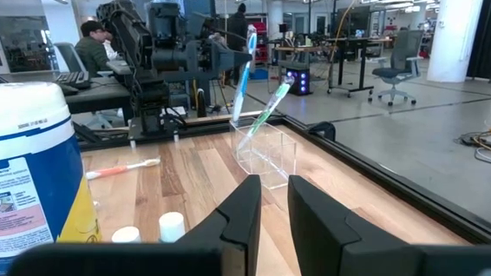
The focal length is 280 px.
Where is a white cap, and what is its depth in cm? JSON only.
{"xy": [171, 220], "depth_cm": 26.1}
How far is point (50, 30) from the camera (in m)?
4.532
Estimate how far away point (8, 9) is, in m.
4.332
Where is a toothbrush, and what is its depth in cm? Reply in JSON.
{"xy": [113, 171], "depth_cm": 57.5}
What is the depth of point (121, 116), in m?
1.156
